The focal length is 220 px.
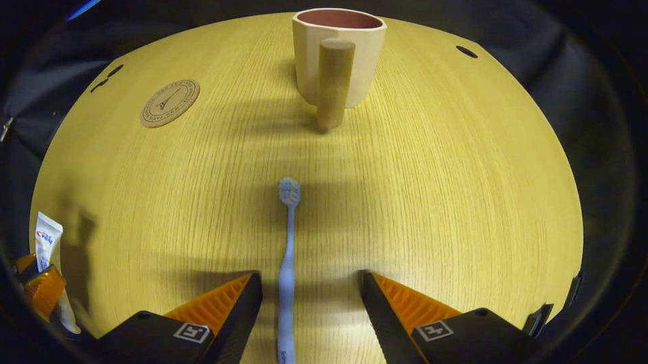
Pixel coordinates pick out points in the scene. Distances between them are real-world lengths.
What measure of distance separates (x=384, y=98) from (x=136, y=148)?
0.971ft

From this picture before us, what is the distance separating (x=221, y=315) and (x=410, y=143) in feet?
0.703

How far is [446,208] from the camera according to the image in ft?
0.557

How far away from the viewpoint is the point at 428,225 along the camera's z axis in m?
0.163

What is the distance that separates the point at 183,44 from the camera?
0.872ft

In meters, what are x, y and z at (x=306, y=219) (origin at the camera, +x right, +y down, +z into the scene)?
(-0.013, 0.032, 0.162)

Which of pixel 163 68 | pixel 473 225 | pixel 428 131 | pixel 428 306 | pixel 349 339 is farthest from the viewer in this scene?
pixel 163 68

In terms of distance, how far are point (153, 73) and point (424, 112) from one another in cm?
42.2

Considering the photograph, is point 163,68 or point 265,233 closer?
point 265,233

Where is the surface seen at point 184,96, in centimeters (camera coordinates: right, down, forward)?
(-17.2, -12.4, 20.7)

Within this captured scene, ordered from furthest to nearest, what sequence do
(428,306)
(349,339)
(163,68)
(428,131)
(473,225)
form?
(163,68) > (428,131) > (473,225) > (349,339) > (428,306)

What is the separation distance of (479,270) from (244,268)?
0.209 meters

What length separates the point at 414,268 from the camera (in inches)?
5.86

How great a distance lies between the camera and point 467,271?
5.76 inches

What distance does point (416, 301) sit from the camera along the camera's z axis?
9.7 centimetres

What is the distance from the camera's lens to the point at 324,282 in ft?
0.470

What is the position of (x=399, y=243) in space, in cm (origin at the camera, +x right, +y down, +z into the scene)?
(6.1, 5.5, 15.7)

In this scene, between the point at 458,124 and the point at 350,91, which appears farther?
the point at 458,124

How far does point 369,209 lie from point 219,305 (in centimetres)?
13.2

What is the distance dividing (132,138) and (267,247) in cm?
22.9

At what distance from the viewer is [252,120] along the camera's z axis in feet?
0.647

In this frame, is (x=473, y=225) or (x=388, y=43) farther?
(x=388, y=43)

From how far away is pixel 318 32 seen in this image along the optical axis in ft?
0.403
